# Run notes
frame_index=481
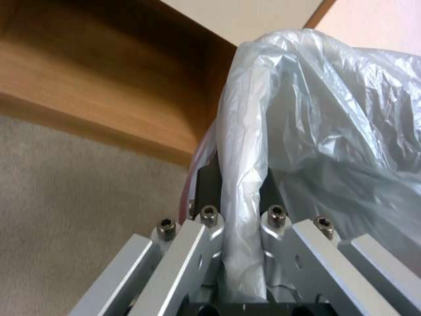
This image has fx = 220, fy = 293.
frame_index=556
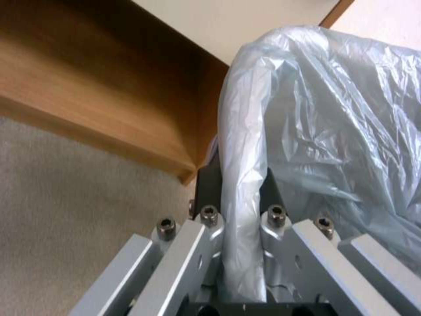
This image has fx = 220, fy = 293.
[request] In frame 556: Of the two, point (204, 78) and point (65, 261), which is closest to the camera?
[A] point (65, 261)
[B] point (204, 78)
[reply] A
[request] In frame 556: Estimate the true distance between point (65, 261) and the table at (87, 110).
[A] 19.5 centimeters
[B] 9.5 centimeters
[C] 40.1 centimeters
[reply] A
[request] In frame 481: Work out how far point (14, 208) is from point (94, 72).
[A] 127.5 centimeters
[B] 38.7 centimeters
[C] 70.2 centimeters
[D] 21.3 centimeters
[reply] D
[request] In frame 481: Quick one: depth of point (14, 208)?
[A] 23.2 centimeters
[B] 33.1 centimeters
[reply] B
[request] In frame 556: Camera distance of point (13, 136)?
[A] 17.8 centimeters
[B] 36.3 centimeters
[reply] B
